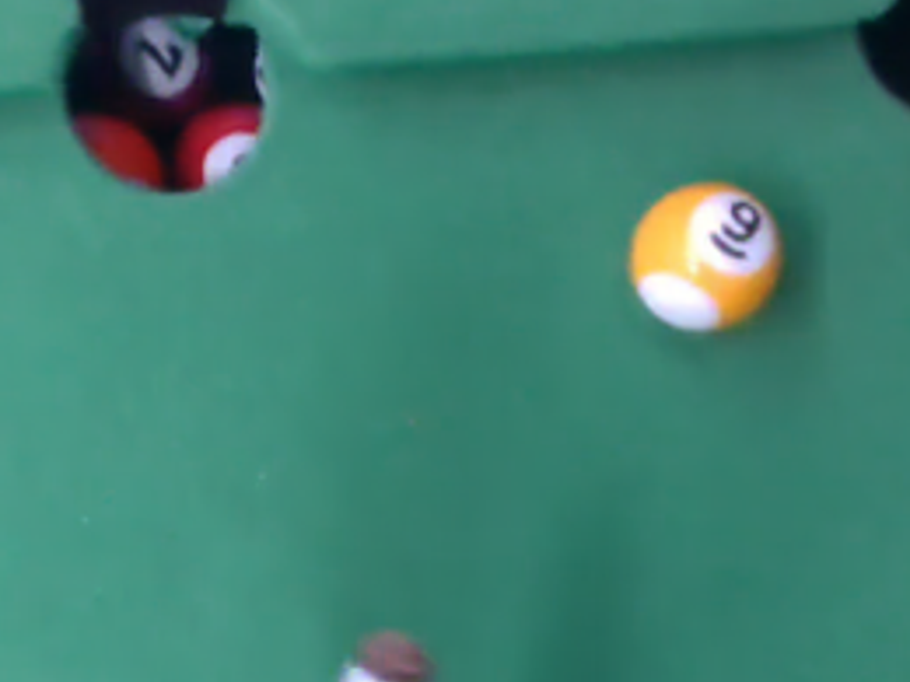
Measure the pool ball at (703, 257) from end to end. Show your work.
True size ≈ 2.6 cm
Edges: (631, 257), (782, 257)
Size in pixels = 782 - 631 = 151 px
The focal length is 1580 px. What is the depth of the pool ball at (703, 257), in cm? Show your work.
Depth = focal length × true size / size in pixels = 1580 × 2.6 / 151 = 27.2 cm
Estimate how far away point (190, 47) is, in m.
0.302
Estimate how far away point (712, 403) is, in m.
0.302
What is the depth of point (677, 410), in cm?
30.1
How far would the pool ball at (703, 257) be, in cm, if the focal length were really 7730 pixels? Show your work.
Depth = focal length × true size / size in pixels = 7730 × 2.6 / 151 = 133.1 cm
